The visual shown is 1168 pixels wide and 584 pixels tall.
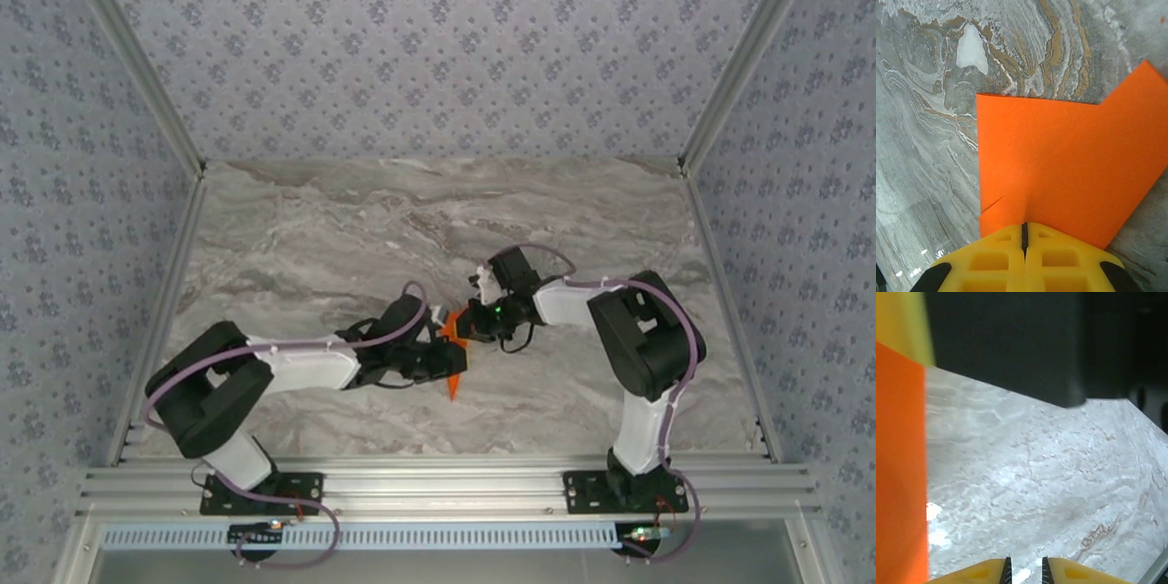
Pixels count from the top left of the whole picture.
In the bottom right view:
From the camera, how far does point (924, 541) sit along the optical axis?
0.118 metres

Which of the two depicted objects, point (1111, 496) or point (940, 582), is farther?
point (1111, 496)

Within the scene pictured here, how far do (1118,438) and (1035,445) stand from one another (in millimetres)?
86

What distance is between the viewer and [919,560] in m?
0.117

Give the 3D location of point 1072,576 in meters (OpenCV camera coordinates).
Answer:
(0.012, 0.033, 0.076)

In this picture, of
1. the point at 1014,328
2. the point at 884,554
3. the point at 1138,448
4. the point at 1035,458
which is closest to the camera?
the point at 1014,328

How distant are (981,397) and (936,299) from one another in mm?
67

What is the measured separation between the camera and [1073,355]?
66 mm

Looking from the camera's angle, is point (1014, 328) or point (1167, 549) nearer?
point (1014, 328)

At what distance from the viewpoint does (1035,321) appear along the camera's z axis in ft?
0.208

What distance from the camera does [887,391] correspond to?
0.102 metres

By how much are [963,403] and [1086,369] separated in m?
0.067

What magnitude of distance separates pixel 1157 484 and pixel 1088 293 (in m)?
0.256

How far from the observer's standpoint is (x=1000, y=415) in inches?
5.51

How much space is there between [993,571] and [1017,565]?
0.088m

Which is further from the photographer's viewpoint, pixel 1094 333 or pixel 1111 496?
pixel 1111 496

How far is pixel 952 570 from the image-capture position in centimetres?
12.9

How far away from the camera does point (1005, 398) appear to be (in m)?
0.141

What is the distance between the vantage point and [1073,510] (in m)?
0.191

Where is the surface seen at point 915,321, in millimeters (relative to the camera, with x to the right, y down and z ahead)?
(-22, -24, 67)

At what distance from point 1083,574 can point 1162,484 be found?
9.81 inches

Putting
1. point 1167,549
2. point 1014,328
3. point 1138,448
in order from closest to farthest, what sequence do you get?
point 1014,328 < point 1138,448 < point 1167,549

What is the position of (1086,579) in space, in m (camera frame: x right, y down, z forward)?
(0.015, 0.033, 0.072)
